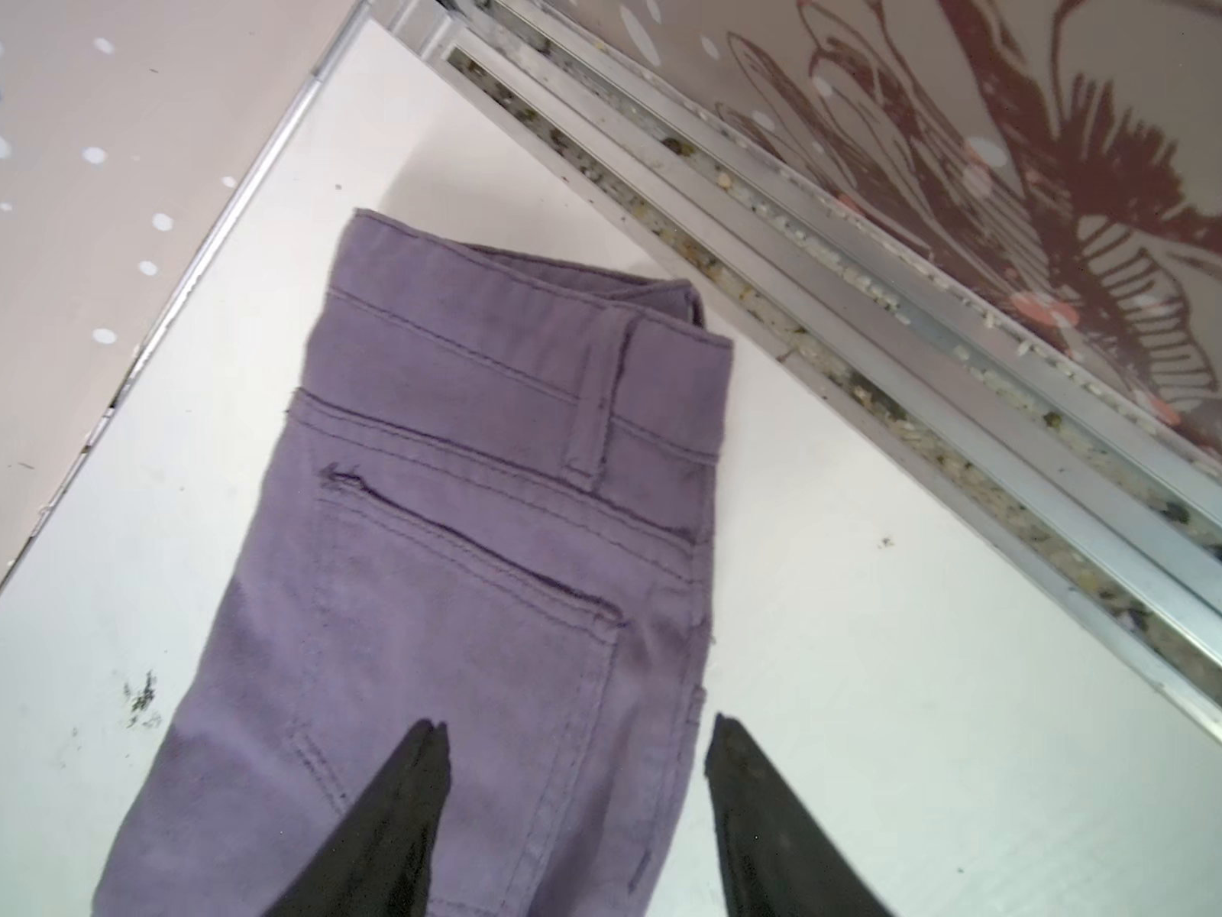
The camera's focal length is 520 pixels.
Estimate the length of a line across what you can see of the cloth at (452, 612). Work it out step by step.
Real size ≈ 18.7 cm
Edge pixels: (235, 564), (705, 670)
Size in the image = sqrt((705 - 235)^2 + (670 - 564)^2) = 482 px
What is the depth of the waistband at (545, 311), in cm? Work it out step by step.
Real size ≈ 14.6 cm
Edge pixels: (345, 232), (726, 384)
Size in the image = sqrt((726 - 345)^2 + (384 - 232)^2) = 410 px
Distance from the camera = focal length * real size / size in the image = 520 * 14.6 / 410 = 18.5 cm
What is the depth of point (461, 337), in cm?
18.1
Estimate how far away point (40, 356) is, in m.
0.305
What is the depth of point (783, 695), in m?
0.166
